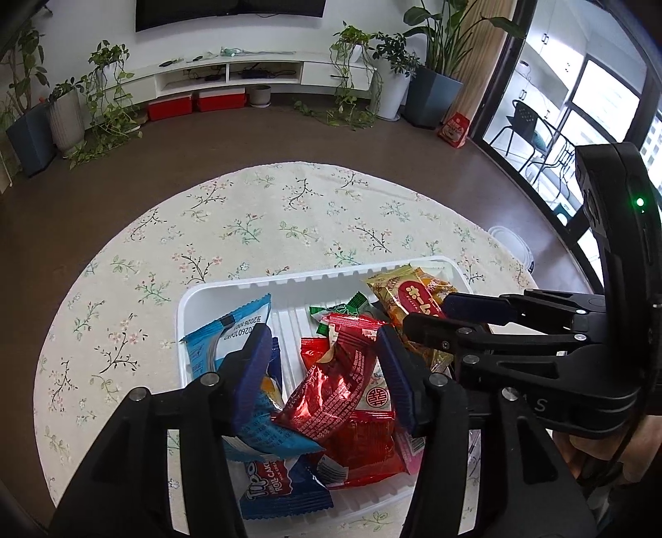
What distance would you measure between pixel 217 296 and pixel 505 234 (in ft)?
2.679

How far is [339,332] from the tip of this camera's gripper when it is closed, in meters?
0.009

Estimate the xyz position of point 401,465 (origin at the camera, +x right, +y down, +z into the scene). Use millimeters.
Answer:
(57, 146, 137)

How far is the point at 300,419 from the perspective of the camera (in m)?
0.107

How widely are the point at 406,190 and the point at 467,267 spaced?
151 millimetres

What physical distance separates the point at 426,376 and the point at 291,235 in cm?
21.8

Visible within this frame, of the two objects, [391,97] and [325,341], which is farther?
[391,97]

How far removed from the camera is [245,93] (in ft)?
4.848

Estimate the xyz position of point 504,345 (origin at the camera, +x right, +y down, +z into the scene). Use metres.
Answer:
(0.077, 0.034, 0.085)

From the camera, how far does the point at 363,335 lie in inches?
5.09

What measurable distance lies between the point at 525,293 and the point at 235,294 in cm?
22.2

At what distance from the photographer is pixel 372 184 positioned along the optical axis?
13.99 inches

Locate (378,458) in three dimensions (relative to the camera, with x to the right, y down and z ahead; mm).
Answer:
(34, 120, 123)

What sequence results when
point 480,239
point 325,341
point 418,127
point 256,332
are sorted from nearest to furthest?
point 256,332
point 325,341
point 480,239
point 418,127

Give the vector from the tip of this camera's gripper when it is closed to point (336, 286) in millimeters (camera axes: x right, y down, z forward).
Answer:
(12, -17, 93)

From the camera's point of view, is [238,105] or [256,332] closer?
[256,332]

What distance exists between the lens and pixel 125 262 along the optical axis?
0.216 metres

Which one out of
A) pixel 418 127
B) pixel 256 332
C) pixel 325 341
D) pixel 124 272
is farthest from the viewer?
pixel 418 127

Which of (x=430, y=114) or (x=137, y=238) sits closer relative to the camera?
(x=137, y=238)

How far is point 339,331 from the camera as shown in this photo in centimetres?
13.1

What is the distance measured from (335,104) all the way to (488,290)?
1.767 meters

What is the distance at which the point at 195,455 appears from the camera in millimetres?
43

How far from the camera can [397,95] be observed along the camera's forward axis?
1.583m

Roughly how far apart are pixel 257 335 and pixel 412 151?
1.745 meters

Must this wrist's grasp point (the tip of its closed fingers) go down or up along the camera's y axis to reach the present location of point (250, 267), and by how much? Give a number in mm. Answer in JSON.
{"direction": "up", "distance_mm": 33}

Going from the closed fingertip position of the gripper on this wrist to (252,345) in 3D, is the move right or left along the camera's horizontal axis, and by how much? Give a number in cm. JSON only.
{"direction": "left", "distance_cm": 2.7}

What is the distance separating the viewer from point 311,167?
0.342 meters
